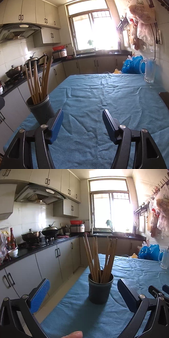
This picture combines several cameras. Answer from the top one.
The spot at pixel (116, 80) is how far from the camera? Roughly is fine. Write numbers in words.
nineteen inches
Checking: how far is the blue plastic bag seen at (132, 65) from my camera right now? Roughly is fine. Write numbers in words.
twenty-seven inches
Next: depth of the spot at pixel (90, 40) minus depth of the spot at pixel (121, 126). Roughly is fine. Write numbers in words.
sixty-two inches
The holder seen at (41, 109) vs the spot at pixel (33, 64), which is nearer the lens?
the holder seen at (41, 109)
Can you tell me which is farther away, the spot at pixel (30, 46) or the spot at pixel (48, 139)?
the spot at pixel (30, 46)
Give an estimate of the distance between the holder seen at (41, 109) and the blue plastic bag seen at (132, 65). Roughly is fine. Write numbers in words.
thirty-three inches
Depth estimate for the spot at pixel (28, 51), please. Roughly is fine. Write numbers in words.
fifty inches
